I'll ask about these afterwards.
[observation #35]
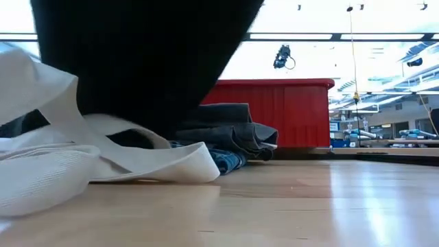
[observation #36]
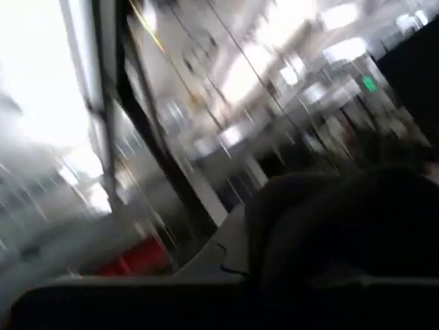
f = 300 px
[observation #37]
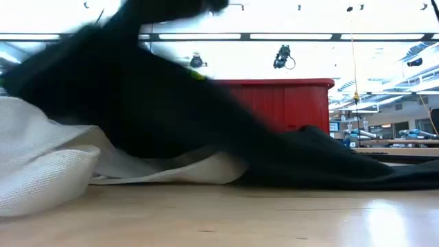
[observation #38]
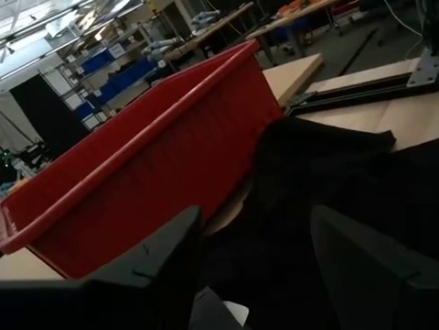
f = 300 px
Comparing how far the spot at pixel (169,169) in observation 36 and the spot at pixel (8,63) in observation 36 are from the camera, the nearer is the spot at pixel (169,169) in observation 36.
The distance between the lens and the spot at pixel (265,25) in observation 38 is 10ft.
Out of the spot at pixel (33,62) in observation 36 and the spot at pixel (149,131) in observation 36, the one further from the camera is the spot at pixel (33,62) in observation 36.
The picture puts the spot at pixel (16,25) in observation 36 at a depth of 6ft.
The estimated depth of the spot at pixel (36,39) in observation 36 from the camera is 7ft.
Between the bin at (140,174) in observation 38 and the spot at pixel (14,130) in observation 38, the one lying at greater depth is the spot at pixel (14,130) in observation 38.
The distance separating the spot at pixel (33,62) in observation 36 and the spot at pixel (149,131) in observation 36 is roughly 7ft.
